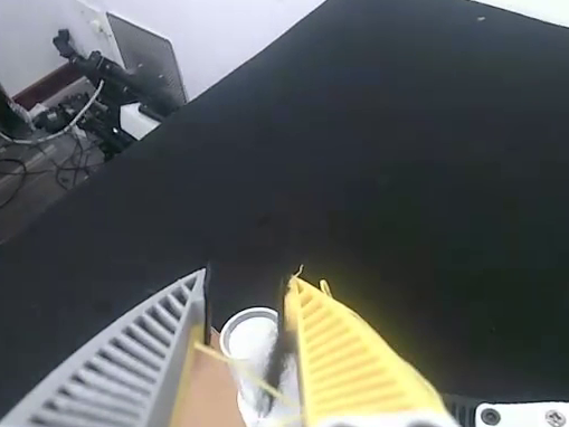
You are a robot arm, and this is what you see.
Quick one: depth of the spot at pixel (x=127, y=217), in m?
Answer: 0.486m
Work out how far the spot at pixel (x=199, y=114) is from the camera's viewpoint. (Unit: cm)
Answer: 56.0cm
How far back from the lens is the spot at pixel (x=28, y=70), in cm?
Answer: 156.4cm
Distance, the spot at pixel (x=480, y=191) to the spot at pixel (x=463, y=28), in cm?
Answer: 24.1cm
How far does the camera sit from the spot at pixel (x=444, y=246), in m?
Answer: 0.421m
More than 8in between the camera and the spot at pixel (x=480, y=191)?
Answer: Yes
